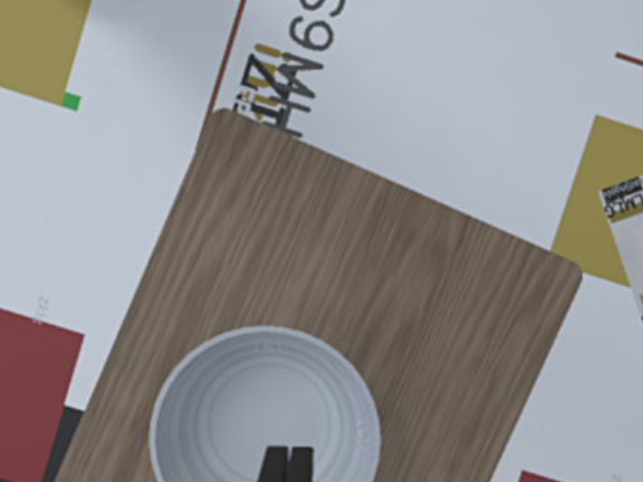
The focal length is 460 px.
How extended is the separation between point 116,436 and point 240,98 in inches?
8.07

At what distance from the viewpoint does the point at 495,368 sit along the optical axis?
26.1 centimetres

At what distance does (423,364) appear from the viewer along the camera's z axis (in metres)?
0.260

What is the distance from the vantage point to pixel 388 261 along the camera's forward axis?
26.2 cm

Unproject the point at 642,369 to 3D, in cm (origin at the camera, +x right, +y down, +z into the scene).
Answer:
(18.5, 7.5, 26.2)

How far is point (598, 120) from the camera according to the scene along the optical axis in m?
0.266

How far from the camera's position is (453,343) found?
261 millimetres

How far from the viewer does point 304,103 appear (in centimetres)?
26.5

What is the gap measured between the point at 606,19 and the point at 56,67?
30.9cm

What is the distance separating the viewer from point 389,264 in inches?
10.32

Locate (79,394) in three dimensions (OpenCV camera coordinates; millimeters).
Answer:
(-138, 89, 259)

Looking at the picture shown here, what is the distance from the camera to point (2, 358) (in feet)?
0.850
